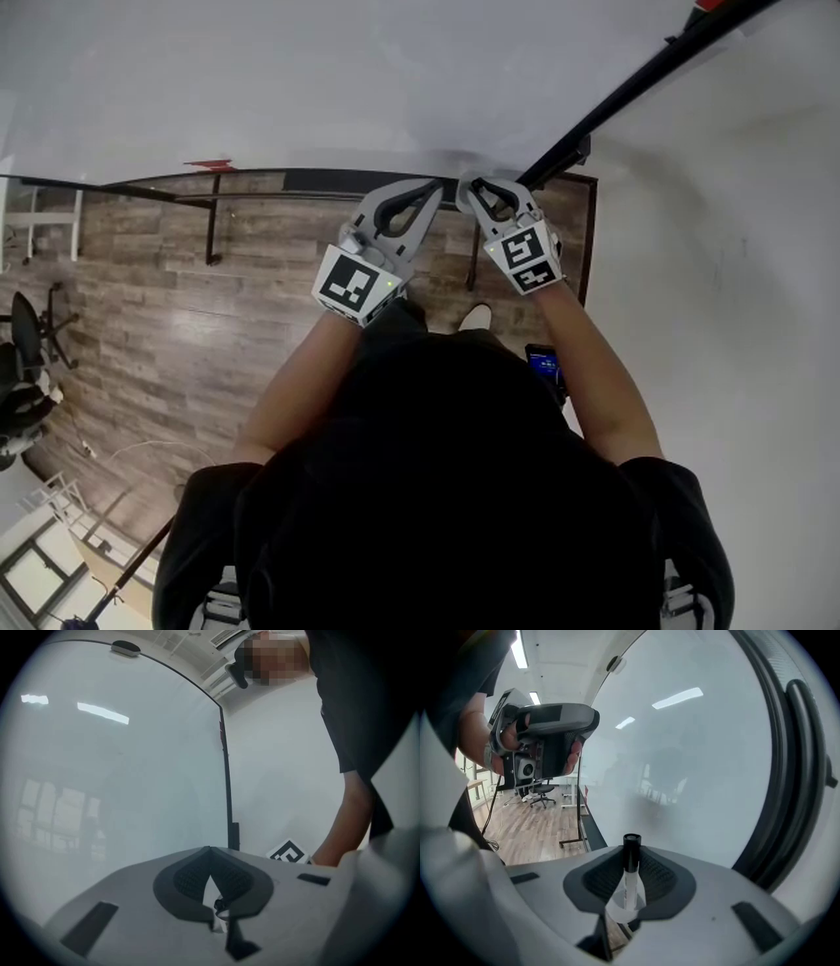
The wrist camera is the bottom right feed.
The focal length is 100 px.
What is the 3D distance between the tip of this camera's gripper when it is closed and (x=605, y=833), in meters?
0.221

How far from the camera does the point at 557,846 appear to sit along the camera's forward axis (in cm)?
114.6

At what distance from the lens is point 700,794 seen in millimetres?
88

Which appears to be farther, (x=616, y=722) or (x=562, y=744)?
(x=616, y=722)

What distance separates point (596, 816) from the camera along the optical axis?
0.400m

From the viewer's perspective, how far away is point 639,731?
0.554ft

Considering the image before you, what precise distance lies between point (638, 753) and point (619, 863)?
6.82 inches

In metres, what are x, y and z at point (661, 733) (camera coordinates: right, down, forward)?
(0.044, -0.094, 0.127)

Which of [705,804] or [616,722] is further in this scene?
[616,722]

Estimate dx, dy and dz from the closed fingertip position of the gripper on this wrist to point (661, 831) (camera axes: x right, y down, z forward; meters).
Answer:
(0.049, -0.007, 0.023)

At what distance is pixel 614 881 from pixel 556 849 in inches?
61.59

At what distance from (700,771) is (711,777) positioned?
12 mm

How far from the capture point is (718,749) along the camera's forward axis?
0.069 meters

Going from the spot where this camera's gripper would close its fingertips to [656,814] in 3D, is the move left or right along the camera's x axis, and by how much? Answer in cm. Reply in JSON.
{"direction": "right", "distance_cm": 4.3}

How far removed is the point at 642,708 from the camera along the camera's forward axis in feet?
0.516

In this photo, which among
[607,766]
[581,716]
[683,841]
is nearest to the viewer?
[581,716]

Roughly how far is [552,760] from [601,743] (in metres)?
0.306

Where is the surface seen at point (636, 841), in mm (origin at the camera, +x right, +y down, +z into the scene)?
(6, 49, 104)

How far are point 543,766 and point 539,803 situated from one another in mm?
3068

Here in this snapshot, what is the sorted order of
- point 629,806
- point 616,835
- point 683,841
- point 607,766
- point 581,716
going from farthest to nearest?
1. point 607,766
2. point 616,835
3. point 629,806
4. point 683,841
5. point 581,716

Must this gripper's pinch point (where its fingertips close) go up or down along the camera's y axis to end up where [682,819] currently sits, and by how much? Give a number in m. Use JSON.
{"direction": "up", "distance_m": 0.028}

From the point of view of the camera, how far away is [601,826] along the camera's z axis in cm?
33.5

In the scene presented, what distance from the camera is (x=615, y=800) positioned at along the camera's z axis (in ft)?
0.823

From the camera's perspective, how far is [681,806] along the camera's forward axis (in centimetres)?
10.6

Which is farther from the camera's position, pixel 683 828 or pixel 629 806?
pixel 629 806

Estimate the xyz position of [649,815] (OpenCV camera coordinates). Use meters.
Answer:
(0.029, 0.029, 0.150)

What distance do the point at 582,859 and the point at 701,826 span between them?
0.111 m
